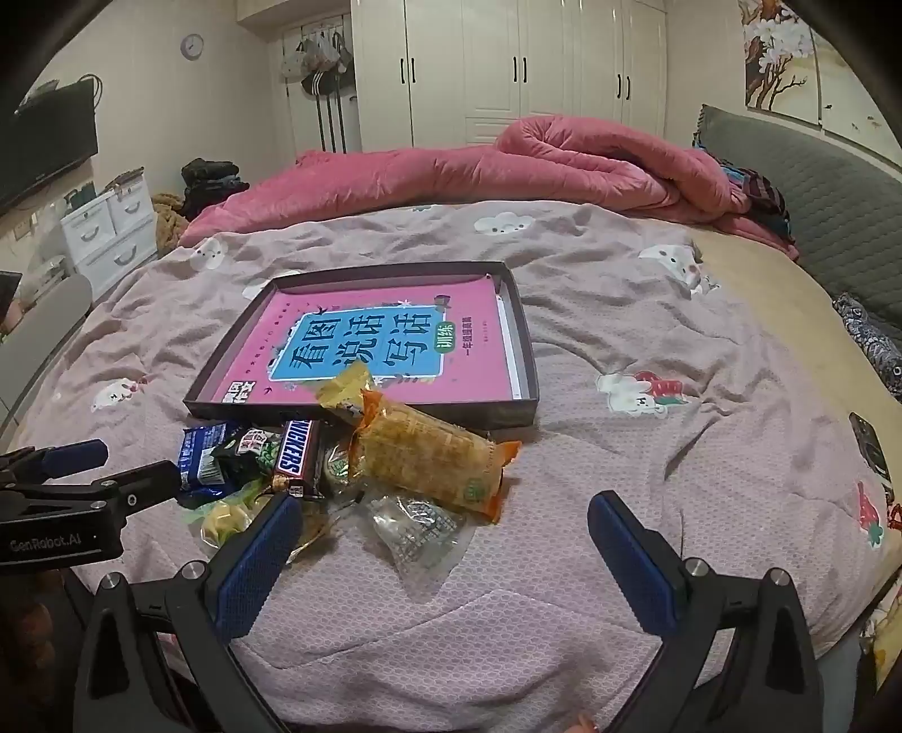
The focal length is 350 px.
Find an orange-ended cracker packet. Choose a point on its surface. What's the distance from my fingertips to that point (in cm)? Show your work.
Where the fingertips would meet: pixel (449, 489), depth ~ 12.9 cm
Orange-ended cracker packet: pixel (421, 454), depth ~ 18.5 cm
Ahead = object depth - fingertip depth = 18.5 - 12.9 = 5.6 cm
Right of the fingertips ~ -1.5 cm
Down from the fingertips ~ -0.4 cm
Straight-line distance = sqrt(ahead**2 + right**2 + down**2) = sqrt(5.6**2 + (-1.5)**2 + (-0.4)**2) = 5.8 cm
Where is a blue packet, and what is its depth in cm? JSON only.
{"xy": [204, 482], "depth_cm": 20.6}
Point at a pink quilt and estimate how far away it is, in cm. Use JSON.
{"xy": [615, 166], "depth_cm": 69.7}
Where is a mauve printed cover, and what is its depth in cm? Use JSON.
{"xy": [731, 459], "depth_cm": 20.4}
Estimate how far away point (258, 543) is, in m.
0.077
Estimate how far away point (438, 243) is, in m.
0.478
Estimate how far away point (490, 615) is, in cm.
15.6
